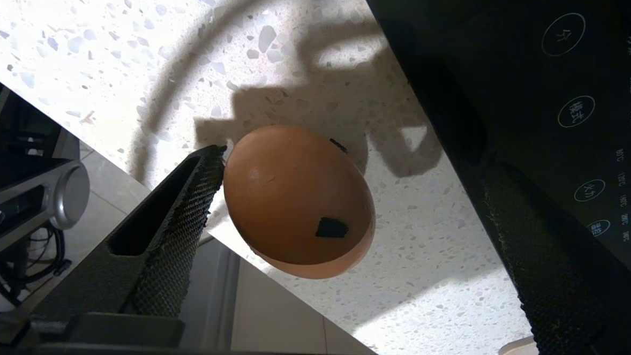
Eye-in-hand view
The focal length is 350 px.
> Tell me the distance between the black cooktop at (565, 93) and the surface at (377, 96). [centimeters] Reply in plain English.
Taking depth into account, the black cooktop at (565, 93) and the surface at (377, 96) are 6.1cm apart.
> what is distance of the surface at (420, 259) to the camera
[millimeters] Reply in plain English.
The surface at (420, 259) sits 177mm from the camera.
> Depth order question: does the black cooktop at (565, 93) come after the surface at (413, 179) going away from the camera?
no
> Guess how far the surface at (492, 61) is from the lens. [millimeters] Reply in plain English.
The surface at (492, 61) appears at a camera distance of 102mm.
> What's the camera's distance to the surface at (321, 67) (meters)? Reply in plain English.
The camera is separated from the surface at (321, 67) by 0.106m.
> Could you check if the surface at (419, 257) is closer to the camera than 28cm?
yes
